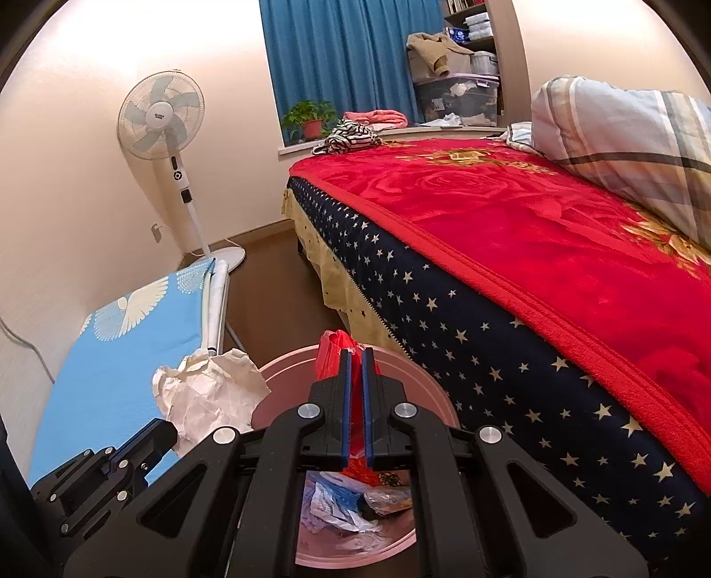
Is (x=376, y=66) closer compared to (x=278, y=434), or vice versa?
(x=278, y=434)

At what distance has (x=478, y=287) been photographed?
0.179 meters

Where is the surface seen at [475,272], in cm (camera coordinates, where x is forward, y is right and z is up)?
(19.0, 9.0, 1.5)

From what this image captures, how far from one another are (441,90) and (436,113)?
0.245m

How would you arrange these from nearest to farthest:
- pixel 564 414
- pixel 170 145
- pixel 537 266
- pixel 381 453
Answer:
1. pixel 381 453
2. pixel 564 414
3. pixel 537 266
4. pixel 170 145

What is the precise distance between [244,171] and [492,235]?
1513 millimetres

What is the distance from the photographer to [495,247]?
8.10 inches

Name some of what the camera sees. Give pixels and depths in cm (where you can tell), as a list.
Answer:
- red blanket [511, 214]: 24.6 cm
- pink bin [400, 378]
- red plastic wrapper [331, 351]: 14.3 cm

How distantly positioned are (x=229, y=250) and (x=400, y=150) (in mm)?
1102

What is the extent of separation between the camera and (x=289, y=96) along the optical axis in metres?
1.684

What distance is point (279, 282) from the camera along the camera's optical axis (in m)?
1.196

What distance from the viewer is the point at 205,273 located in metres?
0.502

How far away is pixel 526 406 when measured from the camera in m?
0.135

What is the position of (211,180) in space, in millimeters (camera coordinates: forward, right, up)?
(1307, -814, 638)

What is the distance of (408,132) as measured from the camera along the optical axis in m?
1.560

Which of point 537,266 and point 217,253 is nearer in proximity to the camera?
point 537,266

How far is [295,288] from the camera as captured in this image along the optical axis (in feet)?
3.755

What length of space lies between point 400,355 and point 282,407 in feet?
0.531
